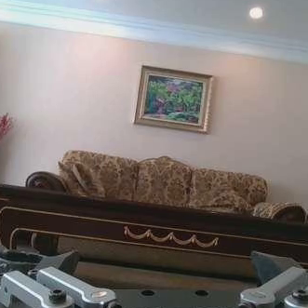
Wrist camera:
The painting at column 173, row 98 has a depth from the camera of 4003 millimeters.
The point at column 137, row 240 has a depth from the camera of 1723 millimeters.
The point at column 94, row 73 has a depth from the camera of 3999 millimeters.
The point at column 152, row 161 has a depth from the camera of 3673 millimeters.
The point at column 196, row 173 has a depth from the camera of 3638 millimeters.
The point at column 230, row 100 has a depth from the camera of 4046 millimeters.
